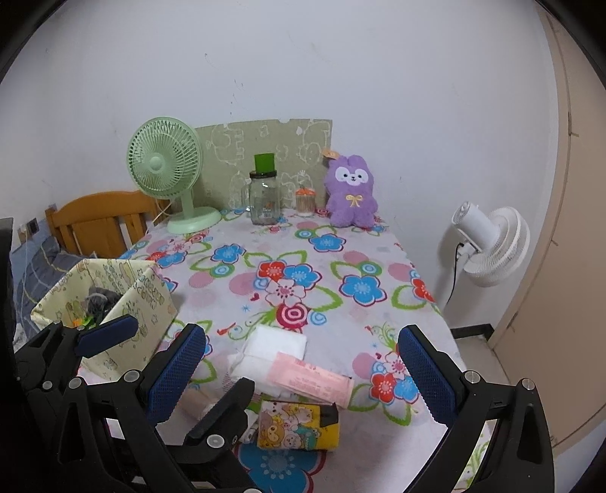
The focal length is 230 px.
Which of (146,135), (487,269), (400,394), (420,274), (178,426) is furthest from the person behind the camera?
(420,274)

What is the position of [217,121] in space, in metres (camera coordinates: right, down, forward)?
(-0.256, -0.424, 0.590)

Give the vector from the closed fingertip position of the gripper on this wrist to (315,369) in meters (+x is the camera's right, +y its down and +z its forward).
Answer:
(0.014, 0.083, 0.105)

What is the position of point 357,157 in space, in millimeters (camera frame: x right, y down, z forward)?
(164, -298, 621)

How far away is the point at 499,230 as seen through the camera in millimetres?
526

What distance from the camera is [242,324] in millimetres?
315

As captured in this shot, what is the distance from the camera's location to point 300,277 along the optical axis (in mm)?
412

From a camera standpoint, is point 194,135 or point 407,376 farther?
point 194,135

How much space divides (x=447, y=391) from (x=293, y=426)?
0.533 ft

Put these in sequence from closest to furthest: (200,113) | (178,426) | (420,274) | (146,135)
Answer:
(178,426)
(146,135)
(200,113)
(420,274)

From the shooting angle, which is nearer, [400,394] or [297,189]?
[400,394]

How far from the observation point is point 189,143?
17.51 inches

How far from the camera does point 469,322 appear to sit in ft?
3.298

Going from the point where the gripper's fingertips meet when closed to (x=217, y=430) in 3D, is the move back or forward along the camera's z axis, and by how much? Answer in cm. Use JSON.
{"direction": "back", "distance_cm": 5.4}

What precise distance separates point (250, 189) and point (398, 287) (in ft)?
1.388

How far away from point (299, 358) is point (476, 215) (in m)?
0.638

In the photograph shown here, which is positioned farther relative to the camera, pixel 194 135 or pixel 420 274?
pixel 420 274

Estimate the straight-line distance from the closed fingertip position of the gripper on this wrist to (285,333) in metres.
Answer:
0.158

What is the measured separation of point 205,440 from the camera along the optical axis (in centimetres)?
6.6

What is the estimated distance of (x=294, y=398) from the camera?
0.221 meters

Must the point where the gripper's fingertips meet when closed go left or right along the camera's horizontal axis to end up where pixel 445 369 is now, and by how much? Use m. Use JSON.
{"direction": "right", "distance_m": 0.054}

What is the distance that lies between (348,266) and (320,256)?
0.206 ft

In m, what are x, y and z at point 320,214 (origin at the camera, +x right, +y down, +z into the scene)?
(0.058, -0.132, 0.674)

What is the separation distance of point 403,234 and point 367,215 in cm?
26.0

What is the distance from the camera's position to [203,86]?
524 millimetres

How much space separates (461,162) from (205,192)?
0.880 metres

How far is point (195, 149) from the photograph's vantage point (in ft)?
1.516
